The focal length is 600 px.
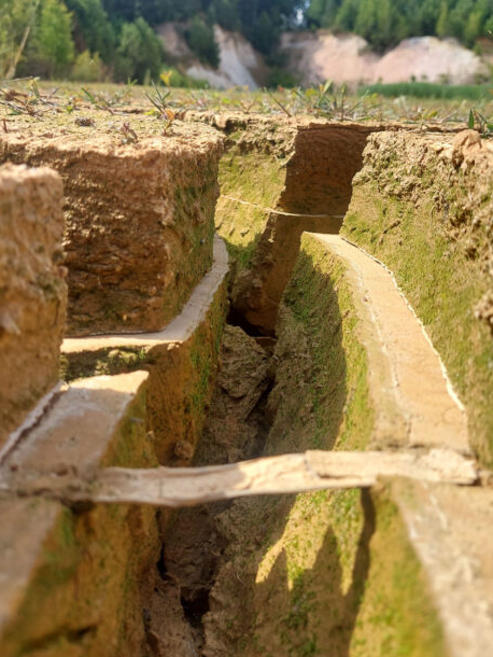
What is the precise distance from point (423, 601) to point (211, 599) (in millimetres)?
1403

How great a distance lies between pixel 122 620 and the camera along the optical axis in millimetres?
2109

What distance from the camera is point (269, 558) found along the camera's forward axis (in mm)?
2489

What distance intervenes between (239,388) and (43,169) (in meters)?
2.30

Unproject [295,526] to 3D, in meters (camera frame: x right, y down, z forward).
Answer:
(0.20, 0.79, 2.45)

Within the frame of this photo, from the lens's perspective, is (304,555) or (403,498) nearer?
(403,498)

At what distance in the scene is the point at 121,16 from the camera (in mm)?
27451

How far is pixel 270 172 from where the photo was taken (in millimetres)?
5252

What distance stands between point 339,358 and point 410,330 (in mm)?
370

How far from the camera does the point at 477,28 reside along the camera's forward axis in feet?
84.8

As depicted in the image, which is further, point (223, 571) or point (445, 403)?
point (223, 571)

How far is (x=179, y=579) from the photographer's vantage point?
9.29ft

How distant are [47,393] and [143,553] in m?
0.80

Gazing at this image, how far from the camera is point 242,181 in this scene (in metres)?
5.59

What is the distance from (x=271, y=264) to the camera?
499 centimetres

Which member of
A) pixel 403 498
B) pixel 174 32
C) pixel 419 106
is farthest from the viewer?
pixel 174 32

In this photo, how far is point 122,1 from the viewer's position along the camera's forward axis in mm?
27593

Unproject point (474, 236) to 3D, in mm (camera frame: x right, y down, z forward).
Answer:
(888, -359, 2298)

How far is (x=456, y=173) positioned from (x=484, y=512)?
4.98ft

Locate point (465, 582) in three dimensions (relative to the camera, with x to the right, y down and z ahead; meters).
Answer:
(0.52, 0.60, 1.43)

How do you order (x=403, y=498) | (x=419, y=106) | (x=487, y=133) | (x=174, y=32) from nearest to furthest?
(x=403, y=498), (x=487, y=133), (x=419, y=106), (x=174, y=32)

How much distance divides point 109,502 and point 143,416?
634 millimetres

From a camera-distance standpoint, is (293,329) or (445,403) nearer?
(445,403)
